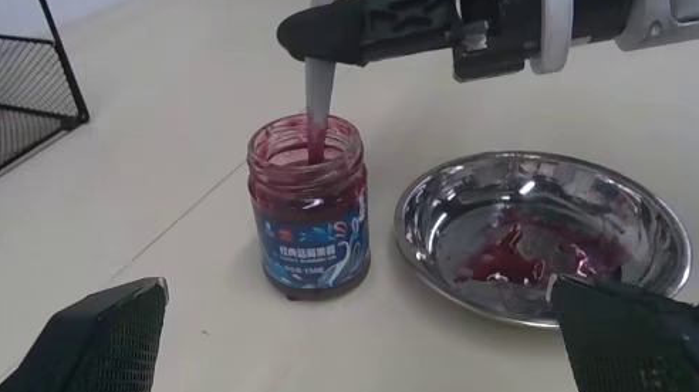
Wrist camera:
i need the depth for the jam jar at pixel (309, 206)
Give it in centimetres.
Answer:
Approximately 24.2 cm.
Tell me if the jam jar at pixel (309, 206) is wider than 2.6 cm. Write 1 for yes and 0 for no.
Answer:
1
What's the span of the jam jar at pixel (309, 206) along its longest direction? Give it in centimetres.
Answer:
Roughly 8.8 cm.
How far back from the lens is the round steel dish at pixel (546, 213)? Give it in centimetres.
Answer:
Close to 30.9 cm.
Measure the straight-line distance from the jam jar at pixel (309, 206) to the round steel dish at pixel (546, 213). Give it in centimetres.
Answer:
Somewhere around 14.6 cm.
